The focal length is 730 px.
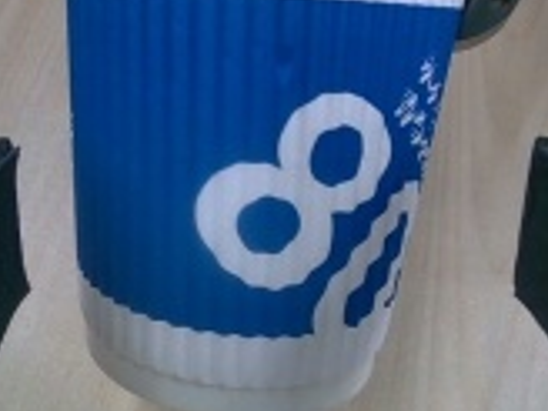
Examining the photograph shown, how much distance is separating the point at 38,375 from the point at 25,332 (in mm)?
12

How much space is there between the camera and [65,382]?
0.589 feet

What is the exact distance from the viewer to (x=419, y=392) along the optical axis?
0.633 feet

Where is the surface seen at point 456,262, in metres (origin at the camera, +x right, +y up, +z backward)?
(0.049, -0.015, -0.208)

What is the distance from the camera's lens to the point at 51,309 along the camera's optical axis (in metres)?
0.19

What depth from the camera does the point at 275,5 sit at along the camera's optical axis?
0.292 ft

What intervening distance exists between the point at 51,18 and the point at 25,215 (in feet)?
0.22

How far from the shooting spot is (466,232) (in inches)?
8.35

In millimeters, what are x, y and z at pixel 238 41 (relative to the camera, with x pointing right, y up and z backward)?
(-5, 21, -91)

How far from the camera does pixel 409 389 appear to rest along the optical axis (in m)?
0.19

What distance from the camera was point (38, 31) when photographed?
0.22m

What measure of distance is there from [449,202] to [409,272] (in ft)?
0.08

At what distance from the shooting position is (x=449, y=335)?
0.655 feet

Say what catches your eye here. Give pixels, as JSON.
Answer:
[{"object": "ribbed wall", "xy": [262, 91]}]
